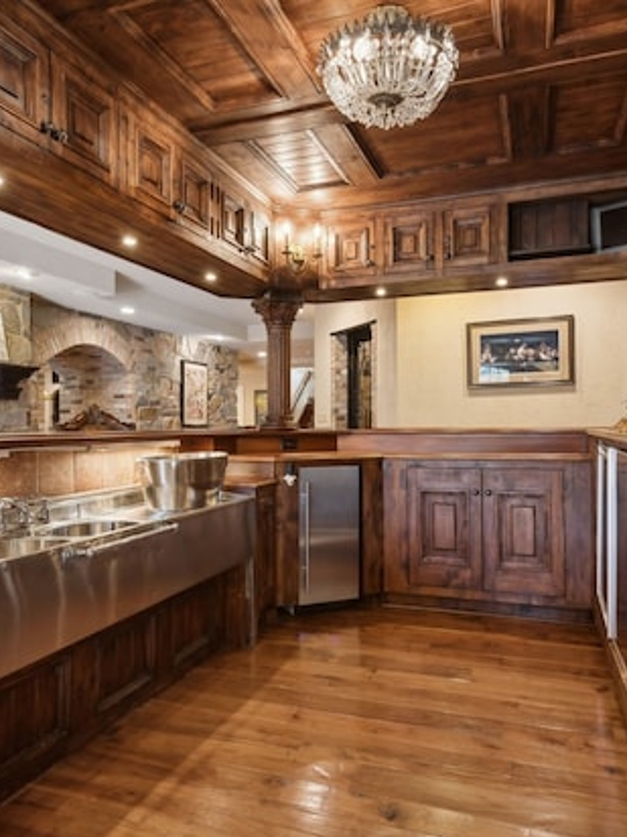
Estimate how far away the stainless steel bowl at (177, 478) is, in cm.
271.7
